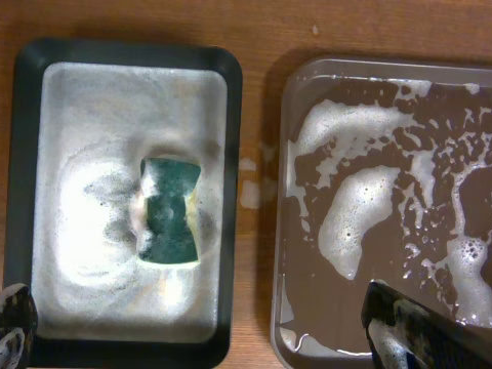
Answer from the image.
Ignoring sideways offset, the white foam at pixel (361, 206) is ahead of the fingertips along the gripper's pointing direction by 0.211 metres.
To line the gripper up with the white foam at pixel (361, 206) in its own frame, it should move 0.156 metres right and 0.089 metres down.
